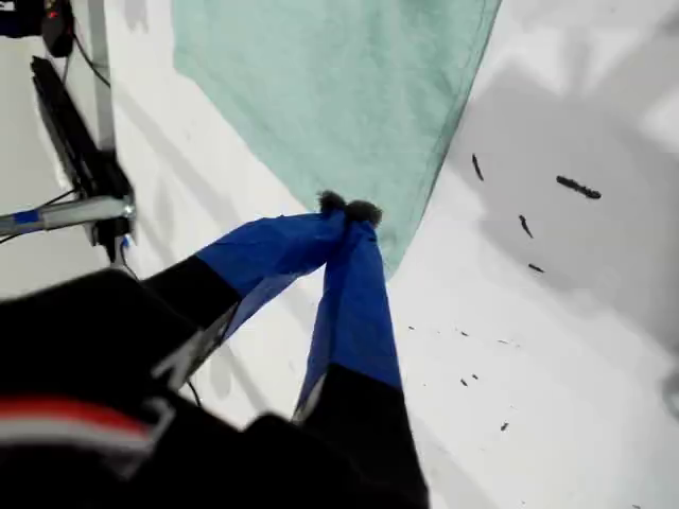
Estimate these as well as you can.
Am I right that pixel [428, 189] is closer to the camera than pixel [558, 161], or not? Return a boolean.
False
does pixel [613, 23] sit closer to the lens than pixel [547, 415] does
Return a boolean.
True
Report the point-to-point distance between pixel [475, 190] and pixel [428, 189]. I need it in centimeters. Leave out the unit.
2.4
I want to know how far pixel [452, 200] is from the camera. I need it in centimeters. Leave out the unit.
21.6
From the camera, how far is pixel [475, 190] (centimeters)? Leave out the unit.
20.7
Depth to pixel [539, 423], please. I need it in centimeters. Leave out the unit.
21.9
